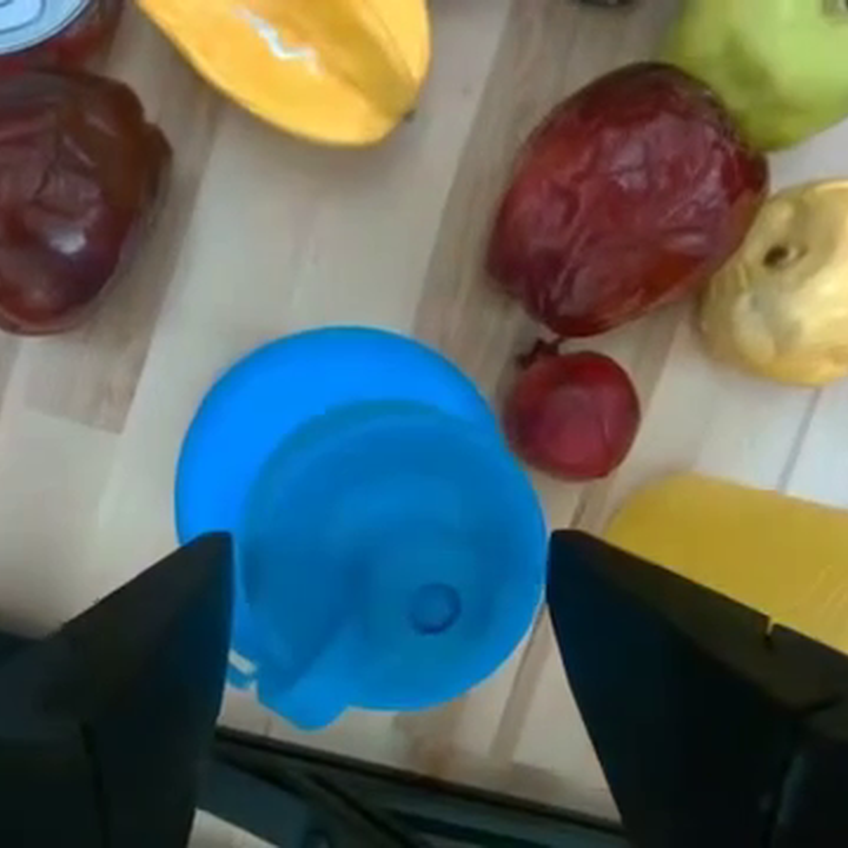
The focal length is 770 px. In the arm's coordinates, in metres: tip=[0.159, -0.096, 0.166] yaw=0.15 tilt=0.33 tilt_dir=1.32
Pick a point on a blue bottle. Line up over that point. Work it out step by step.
Blue bottle: pixel (363, 547)
Where the gripper would land: (400, 564)
Gap right in the image ≈ -0.006 m
Gap up in the image ≈ 0.004 m
Image right, in the arm's axes = (cos(yaw), sin(yaw)) = (cos(0.15), sin(0.15)) = (0.989, 0.149)
Image up, in the arm's axes = (-sin(yaw), cos(yaw)) = (-0.149, 0.989)
Move = gap right · image right + gap up · image up = -0.006 · (0.989, 0.149) + 0.004 · (-0.149, 0.989) = (-0.007, 0.003) m
New position = tip + move = (0.159, -0.096) + (-0.007, 0.003) = (0.152, -0.093) m
Length of the move = √((-0.007)² + 0.003²) = 0.008 m
Lined up already (within 0.02 m)? 0.008 < 0.02, so yes
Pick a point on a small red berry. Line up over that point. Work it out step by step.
Small red berry: pixel (573, 411)
Where the gripper would land: (400, 564)
Gap right in the image ≈ 0.093 m
Gap up in the image ≈ 0.019 m
Image right, in the arm's axes = (cos(yaw), sin(yaw)) = (cos(0.15), sin(0.15)) = (0.989, 0.149)
Image up, in the arm's axes = (-sin(yaw), cos(yaw)) = (-0.149, 0.989)
Move = gap right · image right + gap up · image up = 0.093 · (0.989, 0.149) + 0.019 · (-0.149, 0.989) = (0.089, 0.033) m
New position = tip + move = (0.159, -0.096) + (0.089, 0.033) = (0.248, -0.063) m
Length of the move = √(0.089² + 0.033²) = 0.095 m
Lined up already (within 0.02 m)? 0.095 ≥ 0.02, so no
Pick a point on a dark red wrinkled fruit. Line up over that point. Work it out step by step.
Dark red wrinkled fruit: pixel (22, 191)
Where the gripper would land: (400, 564)
Gap right in the image ≈ -0.080 m
Gap up in the image ≈ 0.080 m
Image right, in the arm's axes = (cos(yaw), sin(yaw)) = (cos(0.15), sin(0.15)) = (0.989, 0.149)
Image up, in the arm's axes = (-sin(yaw), cos(yaw)) = (-0.149, 0.989)
Move = gap right · image right + gap up · image up = -0.080 · (0.989, 0.149) + 0.080 · (-0.149, 0.989) = (-0.091, 0.067) m
New position = tip + move = (0.159, -0.096) + (-0.091, 0.067) = (0.068, -0.029) m
Length of the move = √((-0.091)² + 0.067²) = 0.113 m
Lined up already (within 0.02 m)? 0.113 ≥ 0.02, so no
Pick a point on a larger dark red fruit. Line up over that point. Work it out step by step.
Larger dark red fruit: pixel (625, 194)
Where the gripper would land: (400, 564)
Gap right in the image ≈ 0.096 m
Gap up in the image ≈ 0.087 m
Image right, in the arm's axes = (cos(yaw), sin(yaw)) = (cos(0.15), sin(0.15)) = (0.989, 0.149)
Image up, in the arm's axes = (-sin(yaw), cos(yaw)) = (-0.149, 0.989)
Move = gap right · image right + gap up · image up = 0.096 · (0.989, 0.149) + 0.087 · (-0.149, 0.989) = (0.082, 0.100) m
New position = tip + move = (0.159, -0.096) + (0.082, 0.100) = (0.241, 0.004) m
Length of the move = √(0.082² + 0.100²) = 0.129 m
Lined up already (within 0.02 m)? 0.129 ≥ 0.02, so no
